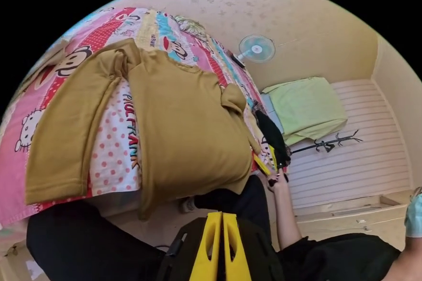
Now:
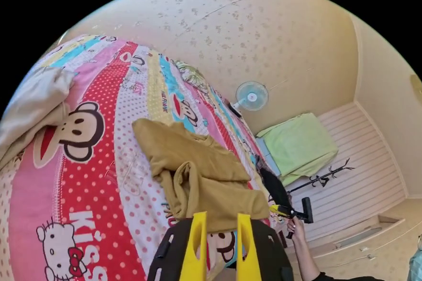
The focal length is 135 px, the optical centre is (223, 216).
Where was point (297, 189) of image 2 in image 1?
[300, 151]
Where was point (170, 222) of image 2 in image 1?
[127, 107]
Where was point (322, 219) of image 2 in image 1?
[321, 186]
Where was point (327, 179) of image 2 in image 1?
[332, 145]
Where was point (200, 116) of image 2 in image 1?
[191, 54]
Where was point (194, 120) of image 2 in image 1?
[183, 55]
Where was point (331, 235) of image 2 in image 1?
[329, 204]
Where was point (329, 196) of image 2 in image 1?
[333, 164]
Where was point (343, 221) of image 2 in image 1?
[343, 193]
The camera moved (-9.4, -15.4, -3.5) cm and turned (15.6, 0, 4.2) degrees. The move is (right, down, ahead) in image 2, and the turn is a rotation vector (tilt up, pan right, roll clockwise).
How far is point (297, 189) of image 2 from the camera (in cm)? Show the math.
In image 1: (300, 151)
Lens distortion: too large to triangulate
Depth by eye ~ 230.3 cm
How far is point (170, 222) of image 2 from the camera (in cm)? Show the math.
In image 1: (127, 107)
Lens distortion: too large to triangulate
Depth by eye ~ 24.7 cm
